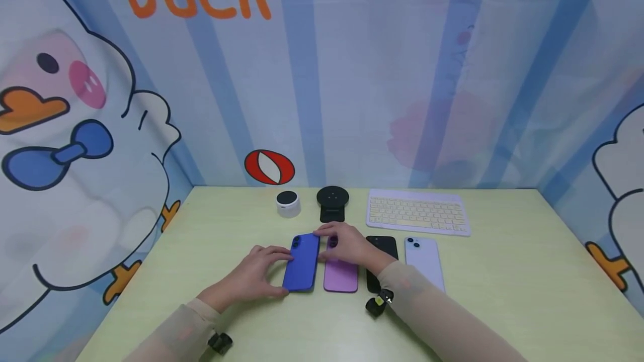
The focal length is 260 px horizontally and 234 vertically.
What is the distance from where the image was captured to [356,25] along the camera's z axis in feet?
1.554

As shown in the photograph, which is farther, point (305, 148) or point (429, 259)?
point (305, 148)

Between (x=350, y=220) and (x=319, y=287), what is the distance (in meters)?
0.202

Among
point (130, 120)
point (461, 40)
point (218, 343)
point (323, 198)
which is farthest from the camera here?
point (323, 198)

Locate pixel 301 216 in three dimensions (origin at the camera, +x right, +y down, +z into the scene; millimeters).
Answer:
(-58, 104, 693)

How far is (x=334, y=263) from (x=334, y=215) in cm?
15.3

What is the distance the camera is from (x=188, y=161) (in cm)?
73.8

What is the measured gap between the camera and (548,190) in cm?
68.4

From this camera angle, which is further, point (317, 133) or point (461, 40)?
point (317, 133)

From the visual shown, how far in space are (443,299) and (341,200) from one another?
364mm

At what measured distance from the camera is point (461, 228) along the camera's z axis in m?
0.628

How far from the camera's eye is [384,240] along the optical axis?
2.004 ft

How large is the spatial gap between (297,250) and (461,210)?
43.3 centimetres

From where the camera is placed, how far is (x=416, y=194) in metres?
0.727

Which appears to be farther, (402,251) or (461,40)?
(402,251)

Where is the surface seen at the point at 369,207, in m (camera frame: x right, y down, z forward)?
(0.125, 0.077, 0.696)

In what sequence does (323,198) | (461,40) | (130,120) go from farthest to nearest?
(323,198), (130,120), (461,40)

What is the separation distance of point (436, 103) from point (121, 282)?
0.795 meters

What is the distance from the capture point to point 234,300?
45.2 cm

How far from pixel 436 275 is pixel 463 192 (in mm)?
311

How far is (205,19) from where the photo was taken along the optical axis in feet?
1.546

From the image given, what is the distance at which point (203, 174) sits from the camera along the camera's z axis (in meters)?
0.775

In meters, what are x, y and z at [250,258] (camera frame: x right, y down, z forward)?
(-0.143, 0.169, 0.513)
